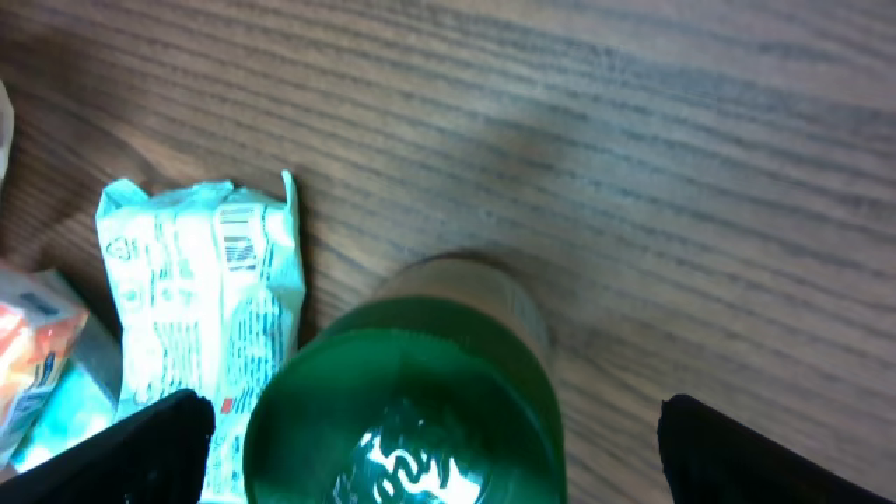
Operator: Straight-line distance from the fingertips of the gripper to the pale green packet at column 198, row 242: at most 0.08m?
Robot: No
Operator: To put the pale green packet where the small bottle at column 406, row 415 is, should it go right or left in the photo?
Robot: Right
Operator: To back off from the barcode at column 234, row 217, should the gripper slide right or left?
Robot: Right
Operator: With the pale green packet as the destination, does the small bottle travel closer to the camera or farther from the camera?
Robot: Farther
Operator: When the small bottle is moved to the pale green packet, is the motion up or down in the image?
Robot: Up
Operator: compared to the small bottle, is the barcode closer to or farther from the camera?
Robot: Farther
